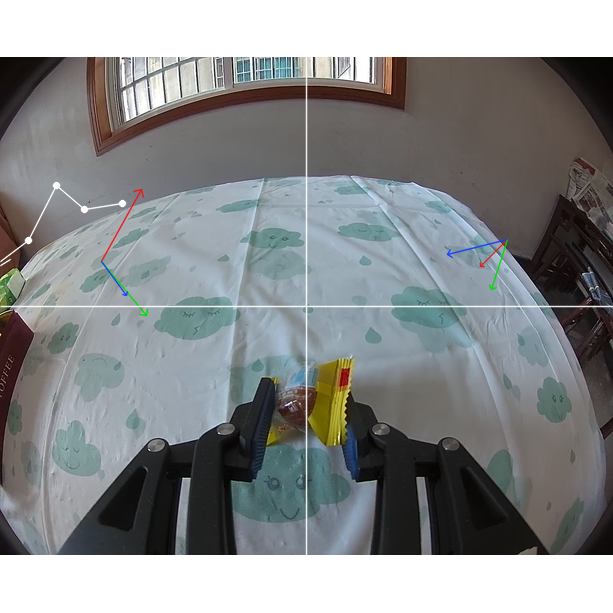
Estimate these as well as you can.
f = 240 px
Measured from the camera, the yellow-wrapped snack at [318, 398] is 9 cm away.
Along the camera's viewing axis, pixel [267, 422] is 9 cm out.
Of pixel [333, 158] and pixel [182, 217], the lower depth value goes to pixel [182, 217].
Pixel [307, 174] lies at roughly 92 cm from the camera.
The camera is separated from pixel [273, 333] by 16 cm.
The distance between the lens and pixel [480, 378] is 13 cm.
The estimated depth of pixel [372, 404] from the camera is 12 cm.
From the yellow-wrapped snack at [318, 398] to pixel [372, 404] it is 5 cm.
